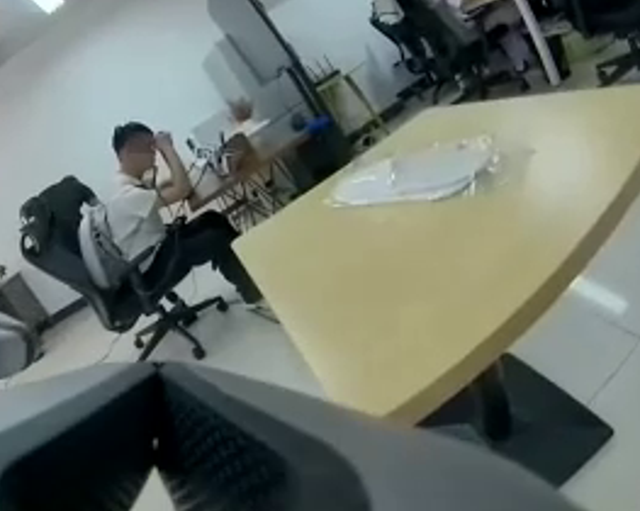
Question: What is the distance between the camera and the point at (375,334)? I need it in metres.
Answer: 0.407

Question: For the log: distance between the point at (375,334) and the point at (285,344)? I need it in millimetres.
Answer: 1370

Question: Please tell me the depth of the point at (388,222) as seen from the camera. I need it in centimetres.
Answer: 59.0

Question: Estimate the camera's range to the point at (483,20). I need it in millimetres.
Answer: 2409

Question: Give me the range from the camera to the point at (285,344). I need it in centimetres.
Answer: 172.4

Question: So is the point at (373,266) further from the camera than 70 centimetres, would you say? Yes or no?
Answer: No.

